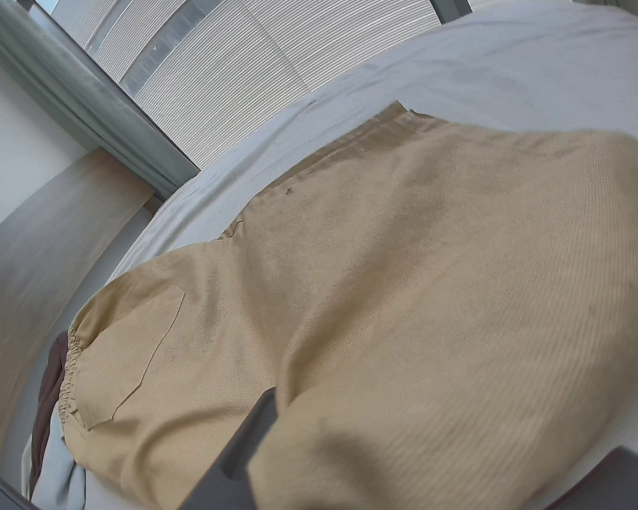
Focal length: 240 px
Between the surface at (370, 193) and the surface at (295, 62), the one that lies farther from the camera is the surface at (295, 62).
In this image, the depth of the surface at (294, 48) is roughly 31.0 in.
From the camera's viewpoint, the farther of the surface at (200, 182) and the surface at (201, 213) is the surface at (200, 182).
